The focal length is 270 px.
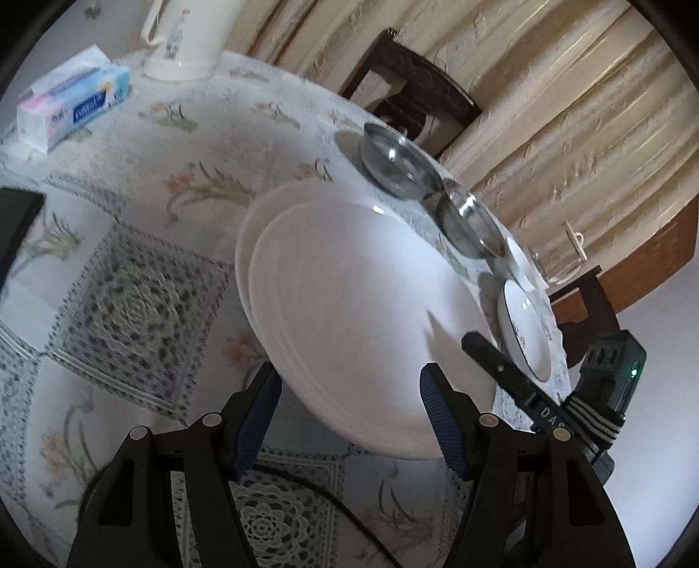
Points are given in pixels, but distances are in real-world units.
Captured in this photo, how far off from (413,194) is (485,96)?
25.71 inches

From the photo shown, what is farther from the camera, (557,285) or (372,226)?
(557,285)

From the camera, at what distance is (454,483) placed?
18.7 centimetres

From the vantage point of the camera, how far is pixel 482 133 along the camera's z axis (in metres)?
0.597

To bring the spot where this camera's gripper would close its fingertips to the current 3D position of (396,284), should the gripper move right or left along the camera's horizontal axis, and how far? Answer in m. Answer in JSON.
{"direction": "right", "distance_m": 0.038}

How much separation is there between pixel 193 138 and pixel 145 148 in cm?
5.3

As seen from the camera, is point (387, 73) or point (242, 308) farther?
point (387, 73)

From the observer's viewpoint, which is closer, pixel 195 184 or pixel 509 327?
pixel 195 184

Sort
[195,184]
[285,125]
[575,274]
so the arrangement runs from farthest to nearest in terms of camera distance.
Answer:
[575,274] > [285,125] > [195,184]

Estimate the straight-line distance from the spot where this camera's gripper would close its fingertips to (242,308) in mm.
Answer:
82

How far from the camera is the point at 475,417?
76mm

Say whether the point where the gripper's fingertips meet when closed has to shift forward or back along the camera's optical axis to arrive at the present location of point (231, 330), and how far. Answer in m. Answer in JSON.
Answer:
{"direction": "forward", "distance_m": 0.023}

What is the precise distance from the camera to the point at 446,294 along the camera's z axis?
0.229 m

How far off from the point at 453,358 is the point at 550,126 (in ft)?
2.917

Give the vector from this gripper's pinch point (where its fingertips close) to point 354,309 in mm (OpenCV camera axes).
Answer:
(3, -26, 46)

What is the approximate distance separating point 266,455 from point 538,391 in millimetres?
172

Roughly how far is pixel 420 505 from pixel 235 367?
0.176 metres

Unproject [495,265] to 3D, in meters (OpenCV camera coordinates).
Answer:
(0.272, -0.057, 0.451)

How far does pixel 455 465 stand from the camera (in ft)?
0.228

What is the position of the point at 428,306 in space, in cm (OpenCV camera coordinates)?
(6.6, 0.9, 21.8)

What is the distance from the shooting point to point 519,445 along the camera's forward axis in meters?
0.062

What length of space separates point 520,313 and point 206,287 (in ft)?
1.563

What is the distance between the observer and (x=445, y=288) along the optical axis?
23.1cm

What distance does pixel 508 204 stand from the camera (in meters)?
0.898

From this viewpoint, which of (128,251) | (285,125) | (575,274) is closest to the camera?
(128,251)

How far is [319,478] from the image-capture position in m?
0.138

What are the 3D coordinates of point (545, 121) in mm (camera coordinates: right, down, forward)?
(565, -505, 496)
